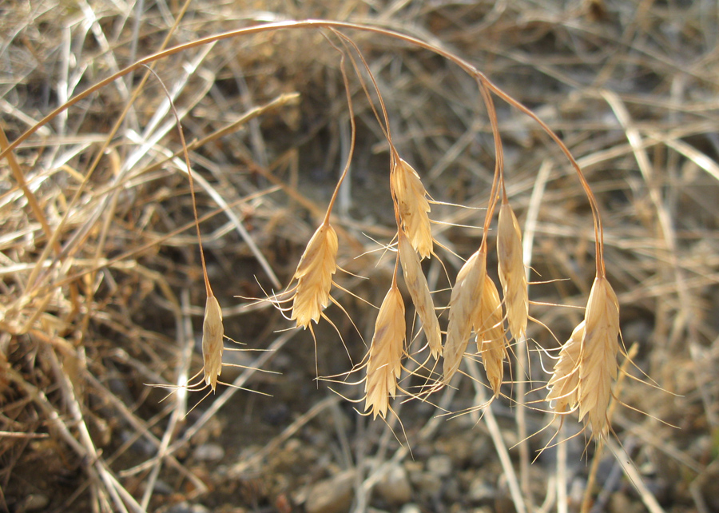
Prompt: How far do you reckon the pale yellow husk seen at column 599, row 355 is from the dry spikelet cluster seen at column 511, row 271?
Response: About 20mm.

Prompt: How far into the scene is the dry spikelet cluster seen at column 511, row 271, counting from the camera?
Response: Roughly 101mm from the viewpoint.

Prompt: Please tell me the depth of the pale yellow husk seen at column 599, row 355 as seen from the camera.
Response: The camera is 105mm from the pale yellow husk seen at column 599, row 355.

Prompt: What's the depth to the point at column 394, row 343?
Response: 106mm or so.

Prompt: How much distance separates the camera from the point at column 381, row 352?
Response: 106mm or so.

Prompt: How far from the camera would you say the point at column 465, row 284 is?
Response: I'd say 103mm.

